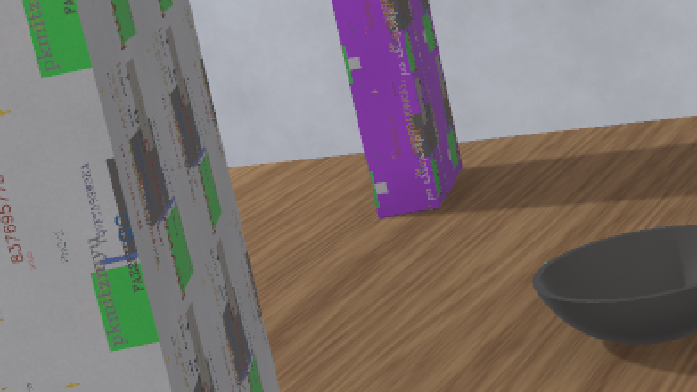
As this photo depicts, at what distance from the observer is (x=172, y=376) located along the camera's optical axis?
0.373 m

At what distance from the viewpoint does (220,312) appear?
1.475ft

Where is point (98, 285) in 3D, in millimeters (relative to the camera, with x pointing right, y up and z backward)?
(-55, -20, -365)

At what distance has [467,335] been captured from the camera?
68.1cm

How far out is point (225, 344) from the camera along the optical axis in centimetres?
44.8

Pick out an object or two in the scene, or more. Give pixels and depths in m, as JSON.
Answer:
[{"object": "bowl", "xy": [646, 275], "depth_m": 0.670}, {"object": "box", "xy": [391, 54], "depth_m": 0.889}]

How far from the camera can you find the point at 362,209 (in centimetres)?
94.7

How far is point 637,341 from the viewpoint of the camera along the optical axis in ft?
2.014

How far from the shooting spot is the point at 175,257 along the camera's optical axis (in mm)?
403

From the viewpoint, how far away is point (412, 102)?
89.3 cm
